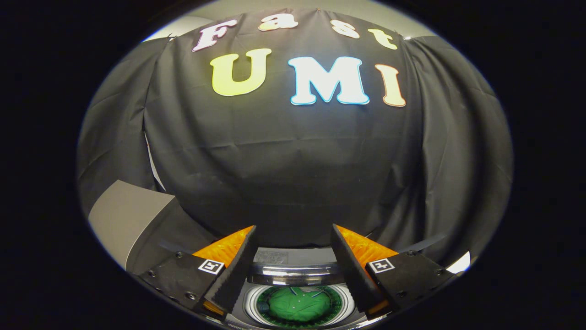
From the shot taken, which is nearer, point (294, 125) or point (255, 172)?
point (294, 125)

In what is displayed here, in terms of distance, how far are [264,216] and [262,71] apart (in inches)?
35.14

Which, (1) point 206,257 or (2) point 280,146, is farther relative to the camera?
(2) point 280,146

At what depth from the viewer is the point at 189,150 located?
2.129ft

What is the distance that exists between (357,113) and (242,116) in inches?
21.00

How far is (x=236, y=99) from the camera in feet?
1.933

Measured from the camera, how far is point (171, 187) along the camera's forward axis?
684 millimetres

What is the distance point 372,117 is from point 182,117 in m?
0.972

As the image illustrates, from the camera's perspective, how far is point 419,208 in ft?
1.976

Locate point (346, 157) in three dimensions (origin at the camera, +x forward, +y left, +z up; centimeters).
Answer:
(69.5, -24.2, 7.7)

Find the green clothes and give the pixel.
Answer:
(298, 305)

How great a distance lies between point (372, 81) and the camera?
538 mm

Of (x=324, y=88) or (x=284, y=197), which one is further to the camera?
(x=284, y=197)

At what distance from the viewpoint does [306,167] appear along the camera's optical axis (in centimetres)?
71.3

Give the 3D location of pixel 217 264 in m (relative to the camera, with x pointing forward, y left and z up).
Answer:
(0.066, 0.050, -0.067)

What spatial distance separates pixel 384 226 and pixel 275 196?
803 millimetres

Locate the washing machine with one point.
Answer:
(293, 275)

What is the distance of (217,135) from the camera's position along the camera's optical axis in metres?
0.644

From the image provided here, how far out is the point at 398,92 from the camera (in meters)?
0.560
